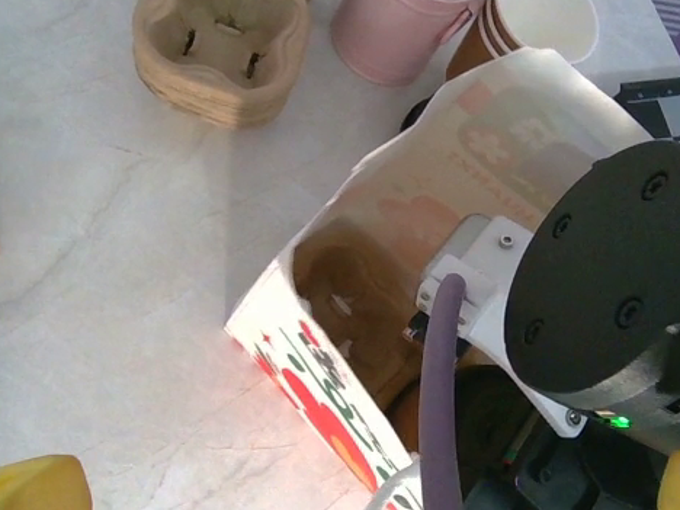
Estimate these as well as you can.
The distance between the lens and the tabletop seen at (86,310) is 15.2 inches.
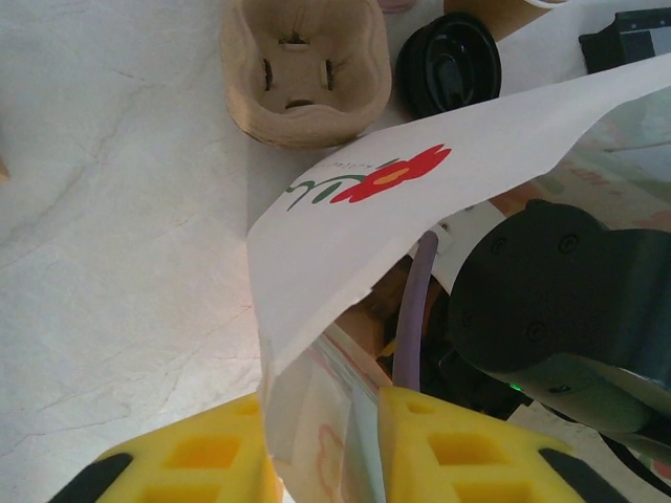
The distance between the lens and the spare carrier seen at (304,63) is 11.5 inches.
